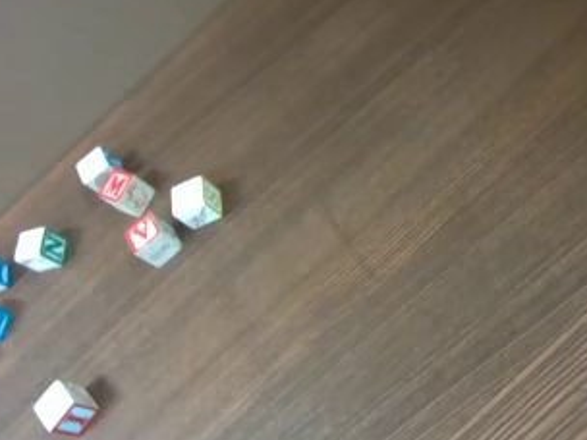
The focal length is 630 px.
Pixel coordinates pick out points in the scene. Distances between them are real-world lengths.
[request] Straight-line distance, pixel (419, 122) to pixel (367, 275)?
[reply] I'd say 0.137 m.
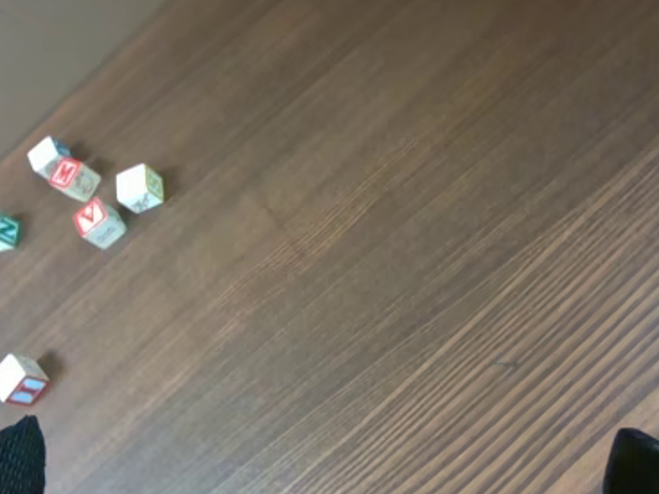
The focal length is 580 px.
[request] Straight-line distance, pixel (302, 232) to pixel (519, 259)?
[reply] I'd say 0.172 m.
